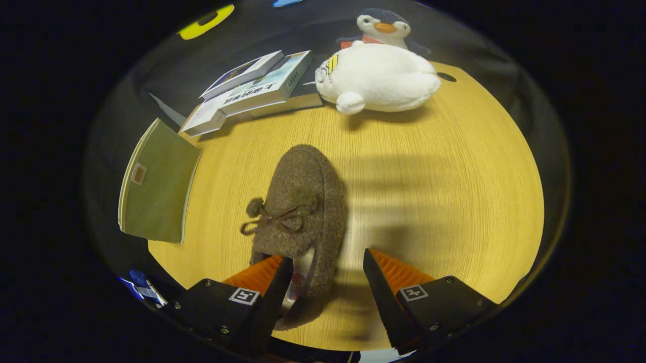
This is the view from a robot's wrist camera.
- pixel (205, 103) camera distance (cm): 30.3
- pixel (320, 262)-the worktop at pixel (444, 181) closer to camera: pixel (320, 262)
- pixel (276, 234) depth value (cm): 14.2
- dist the worktop at pixel (444, 181) to pixel (240, 259) (cm): 30.8
- depth order pixel (240, 259) vs pixel (308, 98) - farther: pixel (308, 98)
- distance between pixel (205, 103) and pixel (320, 262) (cm): 51.3
- pixel (403, 270) depth (cm): 9.6
- distance between pixel (403, 270) and pixel (308, 98) (cm): 29.9
